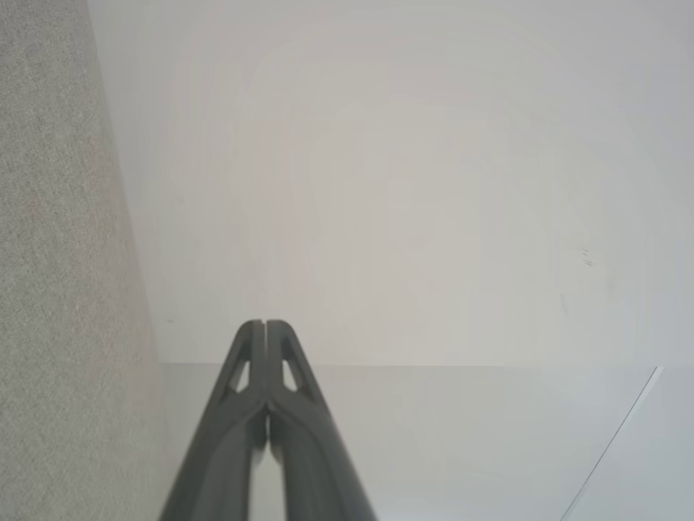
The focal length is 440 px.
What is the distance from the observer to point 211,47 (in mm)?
346

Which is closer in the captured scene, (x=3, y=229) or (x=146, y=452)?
(x=3, y=229)

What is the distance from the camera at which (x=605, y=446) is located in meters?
0.66

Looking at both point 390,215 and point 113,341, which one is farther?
point 390,215

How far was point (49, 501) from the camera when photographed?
0.21m

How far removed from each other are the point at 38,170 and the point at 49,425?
0.14 metres

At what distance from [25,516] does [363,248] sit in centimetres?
35.8

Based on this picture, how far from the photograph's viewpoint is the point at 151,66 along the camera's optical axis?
347 millimetres

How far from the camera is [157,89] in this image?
0.36 meters

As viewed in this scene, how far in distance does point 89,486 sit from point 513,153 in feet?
1.39

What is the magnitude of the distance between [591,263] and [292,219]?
0.31 metres

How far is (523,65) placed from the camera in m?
0.38

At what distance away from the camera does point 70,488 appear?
0.765 feet

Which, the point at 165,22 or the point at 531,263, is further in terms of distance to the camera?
the point at 531,263

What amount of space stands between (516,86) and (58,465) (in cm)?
42.5

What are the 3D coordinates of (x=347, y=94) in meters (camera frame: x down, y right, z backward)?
(-0.139, -0.001, -0.372)

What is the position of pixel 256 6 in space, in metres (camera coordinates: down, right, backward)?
(-0.200, -0.070, -0.336)

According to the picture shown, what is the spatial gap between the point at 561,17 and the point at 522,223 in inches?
7.08

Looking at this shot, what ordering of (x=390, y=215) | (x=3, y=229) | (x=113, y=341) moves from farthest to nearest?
1. (x=390, y=215)
2. (x=113, y=341)
3. (x=3, y=229)

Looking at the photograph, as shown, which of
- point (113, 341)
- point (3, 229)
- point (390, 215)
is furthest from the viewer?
point (390, 215)

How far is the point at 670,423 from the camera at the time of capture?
64.6cm

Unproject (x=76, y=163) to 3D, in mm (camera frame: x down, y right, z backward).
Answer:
(-62, -170, -253)

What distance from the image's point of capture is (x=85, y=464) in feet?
0.83
